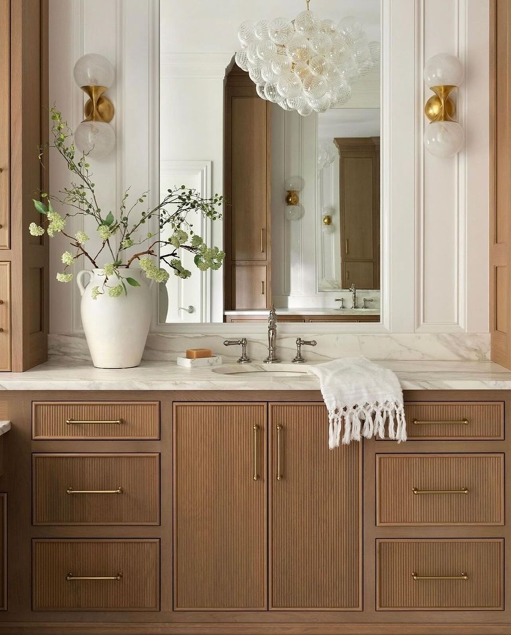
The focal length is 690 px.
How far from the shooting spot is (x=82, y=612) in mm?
2248

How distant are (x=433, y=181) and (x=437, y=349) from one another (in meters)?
0.66

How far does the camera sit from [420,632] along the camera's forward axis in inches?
87.8

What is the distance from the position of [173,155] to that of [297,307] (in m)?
0.78

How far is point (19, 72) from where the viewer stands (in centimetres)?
238

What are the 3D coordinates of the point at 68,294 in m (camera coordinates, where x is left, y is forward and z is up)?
(0.74, 2.75, 0.09)

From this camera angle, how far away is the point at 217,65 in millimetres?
2726

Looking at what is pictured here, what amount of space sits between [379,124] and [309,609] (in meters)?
1.80

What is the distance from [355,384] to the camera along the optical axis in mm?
2162

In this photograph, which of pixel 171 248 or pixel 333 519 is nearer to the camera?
pixel 333 519

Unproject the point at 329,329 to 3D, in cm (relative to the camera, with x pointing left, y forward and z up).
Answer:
(-29, 275, -5)

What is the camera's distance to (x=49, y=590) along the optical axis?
7.35 feet

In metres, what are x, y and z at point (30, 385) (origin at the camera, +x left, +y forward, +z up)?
(0.71, 2.20, -0.22)

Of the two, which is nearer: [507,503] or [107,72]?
[507,503]

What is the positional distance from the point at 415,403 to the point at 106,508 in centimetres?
105

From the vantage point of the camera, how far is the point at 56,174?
2.73 metres

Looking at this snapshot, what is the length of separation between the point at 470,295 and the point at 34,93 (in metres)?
1.82

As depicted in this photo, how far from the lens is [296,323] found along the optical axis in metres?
2.75

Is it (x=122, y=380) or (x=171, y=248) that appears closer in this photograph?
(x=122, y=380)

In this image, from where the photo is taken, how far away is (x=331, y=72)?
268 cm

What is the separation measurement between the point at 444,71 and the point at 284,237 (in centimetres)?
86
